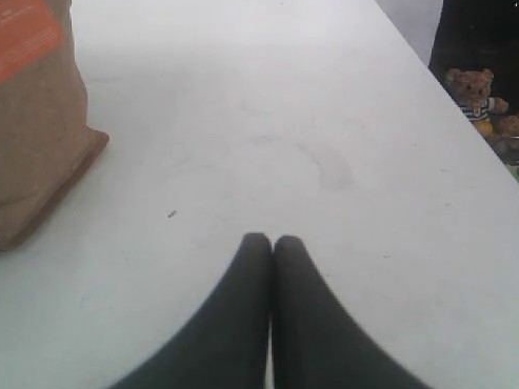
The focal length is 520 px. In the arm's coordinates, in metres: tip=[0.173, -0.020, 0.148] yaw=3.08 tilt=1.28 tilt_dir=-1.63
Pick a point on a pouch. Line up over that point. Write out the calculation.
Pouch: pixel (1, 63)
Spot straight below the gripper: below the image
Error right in the image: about -0.146 m
Error up in the image: about 0.176 m
Image right, in the arm's axes = (cos(yaw), sin(yaw)) = (cos(3.08), sin(3.08)) = (-0.998, 0.062)
Image up, in the arm's axes = (-sin(yaw), cos(yaw)) = (-0.062, -0.998)
Move = error right * image right + error up * image up = -0.146 * (-0.998, 0.062) + 0.176 * (-0.062, -0.998) = (0.135, -0.185) m
Goal = tip + move = (0.173, -0.020) + (0.135, -0.185) = (0.308, -0.205) m
Distance to move = sqrt(0.135^2 + (-0.185)^2) = 0.229 m
Lined up to begin with (within 0.02 m)? 0.229 >= 0.02, so no
